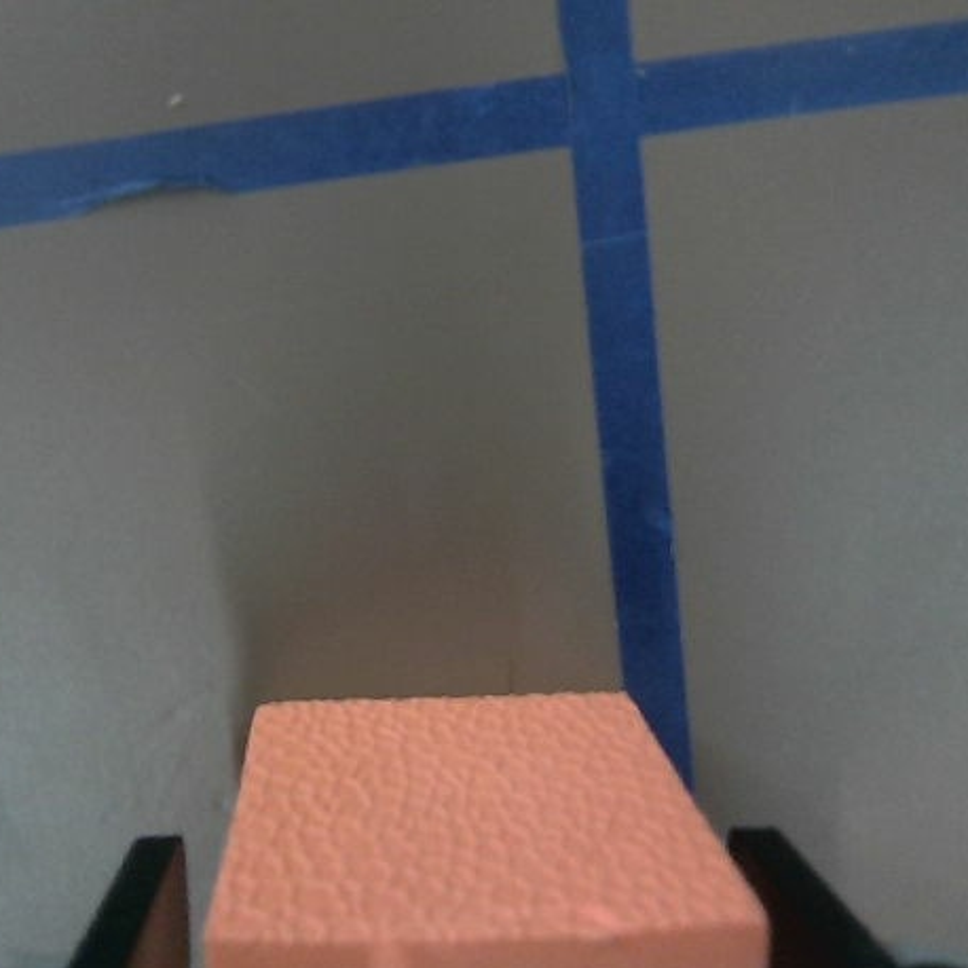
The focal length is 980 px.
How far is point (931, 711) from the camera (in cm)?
15.7
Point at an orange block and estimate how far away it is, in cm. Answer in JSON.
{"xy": [438, 854], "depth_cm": 11.6}
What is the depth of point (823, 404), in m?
0.147
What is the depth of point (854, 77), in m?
0.137
